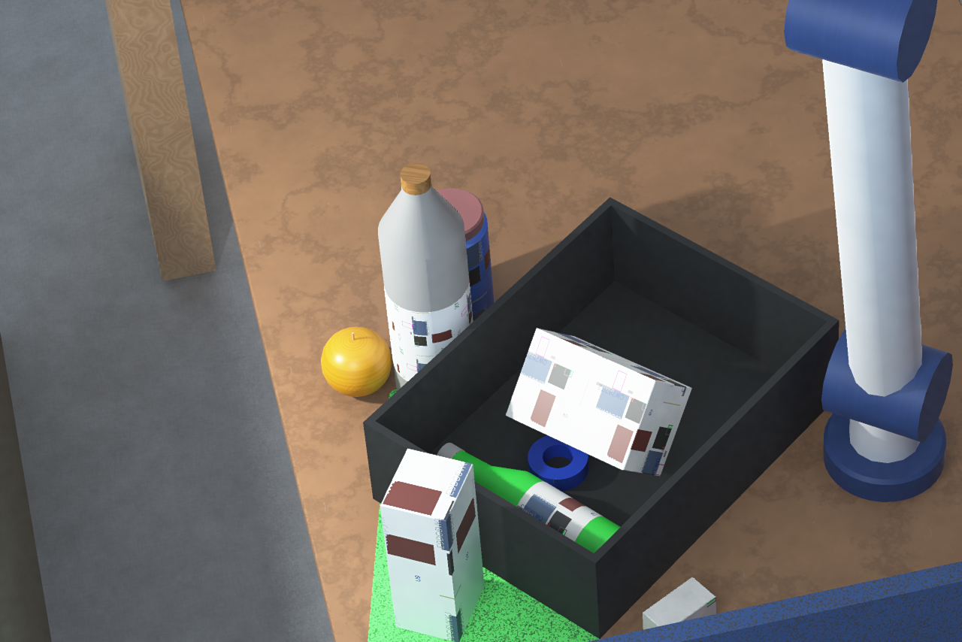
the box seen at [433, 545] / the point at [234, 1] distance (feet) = 3.3
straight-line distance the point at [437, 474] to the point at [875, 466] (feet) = 1.6
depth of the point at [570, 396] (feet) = 10.9
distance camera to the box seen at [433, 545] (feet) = 10.3
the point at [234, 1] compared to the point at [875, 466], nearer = point at [875, 466]
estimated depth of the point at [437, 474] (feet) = 10.4
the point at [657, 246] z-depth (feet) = 11.4
